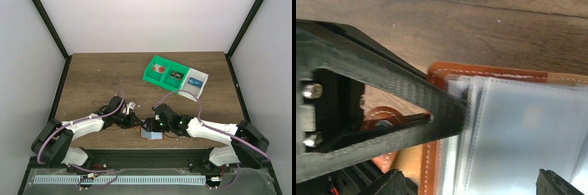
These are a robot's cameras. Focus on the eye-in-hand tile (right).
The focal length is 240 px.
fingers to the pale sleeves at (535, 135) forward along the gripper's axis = 0.025 metres
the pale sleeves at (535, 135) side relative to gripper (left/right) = right
